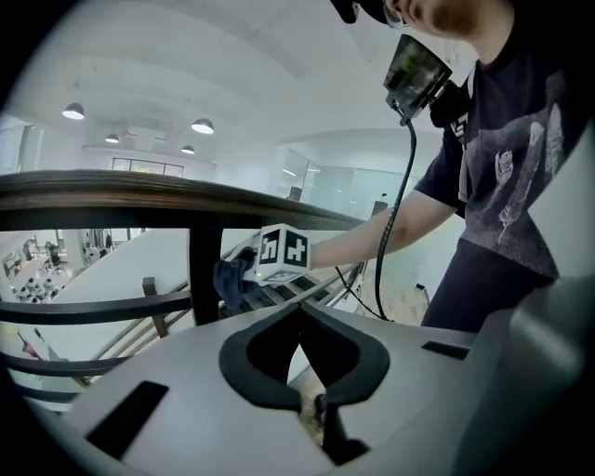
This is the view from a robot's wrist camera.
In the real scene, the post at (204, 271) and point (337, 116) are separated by 2.25 m, point to point.
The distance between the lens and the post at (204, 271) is 0.25 m.
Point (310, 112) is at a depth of 1.77 m.
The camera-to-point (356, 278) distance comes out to 1.40 m.
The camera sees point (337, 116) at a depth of 1.53 m.
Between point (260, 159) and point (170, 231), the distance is 2.76 m.
